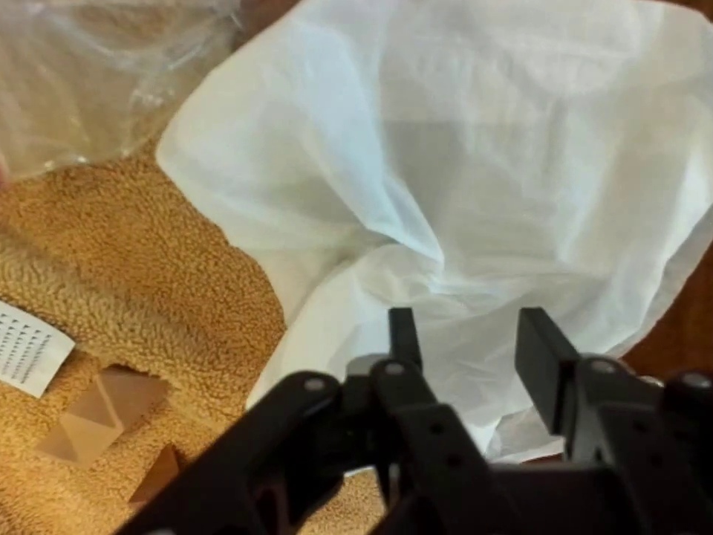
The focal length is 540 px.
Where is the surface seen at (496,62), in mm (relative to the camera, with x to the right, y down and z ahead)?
(41, -60, 158)

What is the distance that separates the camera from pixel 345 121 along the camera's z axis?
15.4 cm

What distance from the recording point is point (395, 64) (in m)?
0.152

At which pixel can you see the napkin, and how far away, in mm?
[522, 171], 175 mm

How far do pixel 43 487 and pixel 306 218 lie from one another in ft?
0.629

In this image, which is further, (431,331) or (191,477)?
(431,331)

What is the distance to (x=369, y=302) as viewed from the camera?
7.31 inches

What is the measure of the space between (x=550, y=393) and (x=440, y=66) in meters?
0.096

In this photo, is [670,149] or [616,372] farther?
[670,149]

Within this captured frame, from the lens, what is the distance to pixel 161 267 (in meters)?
0.199

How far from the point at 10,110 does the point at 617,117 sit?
16.8cm

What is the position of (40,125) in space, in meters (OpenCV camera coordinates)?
(-0.077, -0.034, 0.134)

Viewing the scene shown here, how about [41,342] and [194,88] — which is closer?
[194,88]

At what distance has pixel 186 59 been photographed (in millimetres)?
135

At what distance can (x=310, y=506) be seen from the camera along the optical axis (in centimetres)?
11.6

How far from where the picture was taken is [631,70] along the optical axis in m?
0.164

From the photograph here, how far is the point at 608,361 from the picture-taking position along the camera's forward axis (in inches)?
5.02

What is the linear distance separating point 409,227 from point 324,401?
0.254 feet
